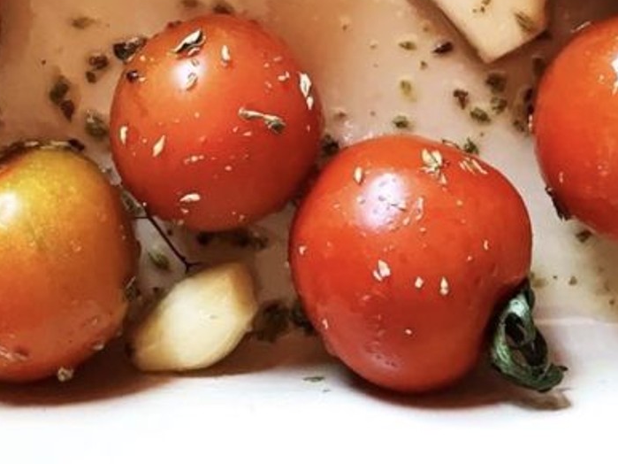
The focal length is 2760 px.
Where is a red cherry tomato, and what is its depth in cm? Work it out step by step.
Pixel: (412, 262)
Endpoints: (342, 152), (534, 386)
Apparent size = sqrt((534 - 342)**2 + (386 - 152)**2) = 303 px
Real size ~ 3.8 cm
Depth = focal length * real size / apparent size = 2760 * 3.8 / 303 = 34.6 cm
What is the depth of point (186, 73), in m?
0.351
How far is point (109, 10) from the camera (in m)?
0.371
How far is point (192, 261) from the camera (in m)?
0.370
